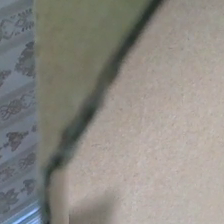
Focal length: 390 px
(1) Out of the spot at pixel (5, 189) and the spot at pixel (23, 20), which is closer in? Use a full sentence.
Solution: Measured from the camera, the closer of the spot at pixel (5, 189) and the spot at pixel (23, 20) is the spot at pixel (23, 20).
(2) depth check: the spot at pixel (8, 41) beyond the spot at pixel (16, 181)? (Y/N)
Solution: N
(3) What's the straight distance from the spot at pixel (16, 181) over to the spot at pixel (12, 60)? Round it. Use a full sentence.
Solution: Going straight from the spot at pixel (16, 181) to the spot at pixel (12, 60) covers 27 cm.
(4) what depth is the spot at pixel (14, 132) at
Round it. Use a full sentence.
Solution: As far as I can tell, the spot at pixel (14, 132) is 67 cm from the camera.
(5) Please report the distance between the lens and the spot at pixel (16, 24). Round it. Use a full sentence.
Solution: Measured from the camera, the spot at pixel (16, 24) is 55 cm away.
